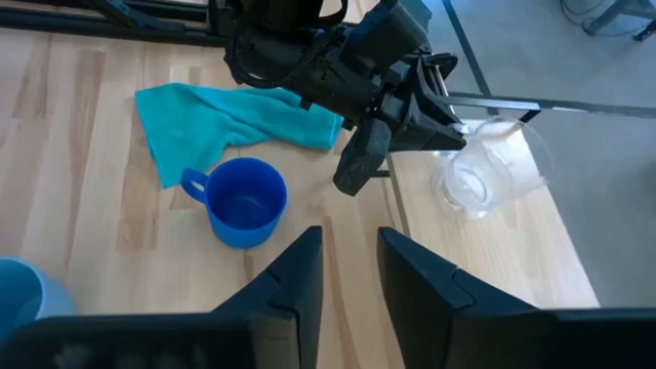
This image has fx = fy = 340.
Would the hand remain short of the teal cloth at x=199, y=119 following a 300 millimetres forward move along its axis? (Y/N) Y
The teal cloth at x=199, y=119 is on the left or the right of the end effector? left
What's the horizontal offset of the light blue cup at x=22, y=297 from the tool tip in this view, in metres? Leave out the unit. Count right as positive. -0.304
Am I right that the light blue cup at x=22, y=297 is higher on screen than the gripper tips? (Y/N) N
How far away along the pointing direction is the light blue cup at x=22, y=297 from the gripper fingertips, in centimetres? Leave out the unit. 16.4
